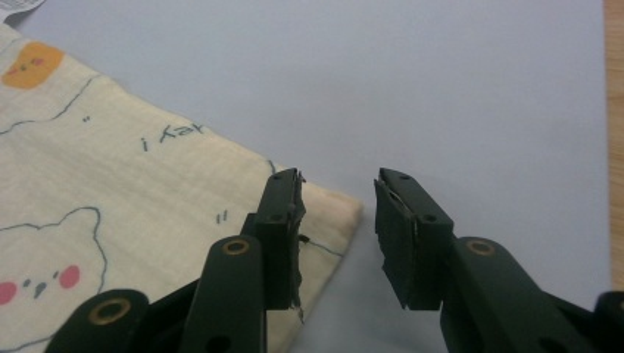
Tell me the distance from the camera to pixel [477, 199]. In centimetres, please. Round it. -> Approximately 12 centimetres
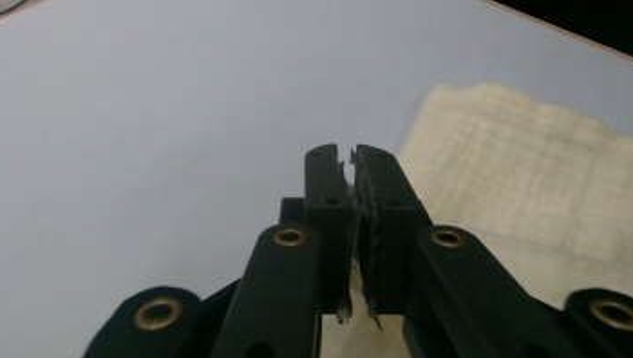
Tell me the distance from the camera to pixel [103, 183]. In centimetres, please. Round it. -> Approximately 19 centimetres
